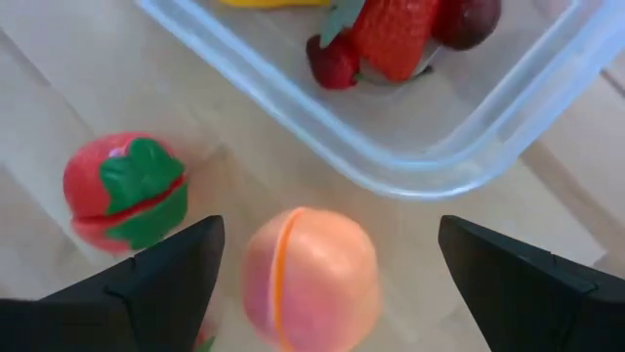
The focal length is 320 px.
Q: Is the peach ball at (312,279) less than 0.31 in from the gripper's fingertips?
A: No
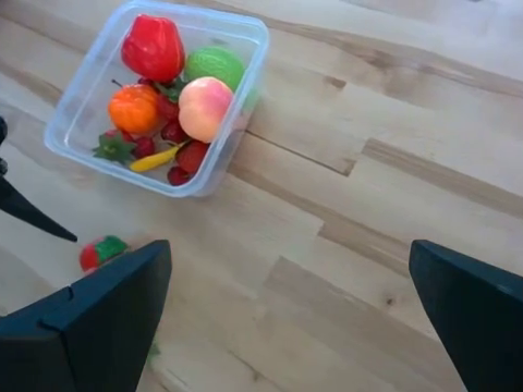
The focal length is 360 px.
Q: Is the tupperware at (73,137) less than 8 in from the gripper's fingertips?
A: No
